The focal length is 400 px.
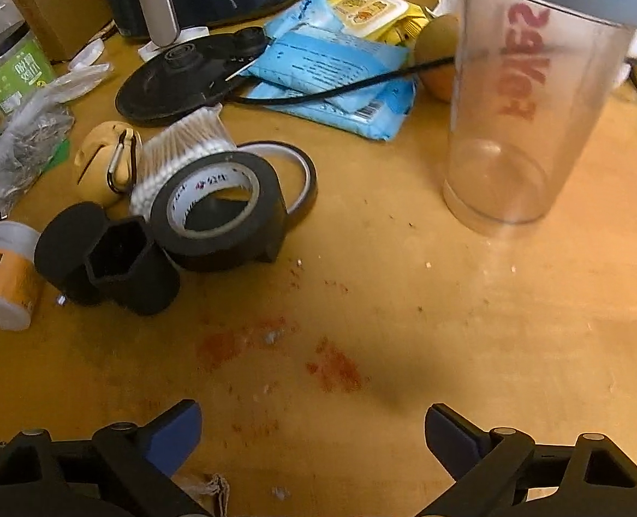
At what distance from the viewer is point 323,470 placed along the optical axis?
0.174 m

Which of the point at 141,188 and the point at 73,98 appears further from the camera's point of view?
the point at 73,98

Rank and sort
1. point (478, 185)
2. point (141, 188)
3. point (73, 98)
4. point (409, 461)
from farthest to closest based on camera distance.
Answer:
point (73, 98) → point (141, 188) → point (478, 185) → point (409, 461)

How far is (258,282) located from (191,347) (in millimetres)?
52

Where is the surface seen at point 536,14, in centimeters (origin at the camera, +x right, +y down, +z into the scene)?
(7.4, -8.8, 11.0)

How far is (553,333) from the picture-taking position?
193mm

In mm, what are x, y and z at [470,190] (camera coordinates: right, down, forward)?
(81, -39, 213)

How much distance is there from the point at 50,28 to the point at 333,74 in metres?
0.442

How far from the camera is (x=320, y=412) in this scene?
0.621 feet

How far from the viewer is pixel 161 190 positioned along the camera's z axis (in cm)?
22.3

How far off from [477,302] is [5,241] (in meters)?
0.295

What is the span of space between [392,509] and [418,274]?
0.401 ft

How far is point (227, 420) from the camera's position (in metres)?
0.192

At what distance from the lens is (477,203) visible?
216 millimetres

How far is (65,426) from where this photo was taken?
0.198 meters

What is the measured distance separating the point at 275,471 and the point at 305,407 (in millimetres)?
35

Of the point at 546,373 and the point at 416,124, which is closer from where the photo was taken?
the point at 546,373

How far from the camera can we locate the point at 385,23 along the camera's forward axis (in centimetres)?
30.5

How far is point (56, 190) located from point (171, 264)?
0.586 feet

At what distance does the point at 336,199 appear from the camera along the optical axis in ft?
0.838

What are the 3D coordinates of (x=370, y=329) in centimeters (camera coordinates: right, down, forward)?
(2.6, 3.6, 20.8)

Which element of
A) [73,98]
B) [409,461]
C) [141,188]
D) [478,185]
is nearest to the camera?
[409,461]

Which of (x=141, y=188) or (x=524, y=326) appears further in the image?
(x=141, y=188)
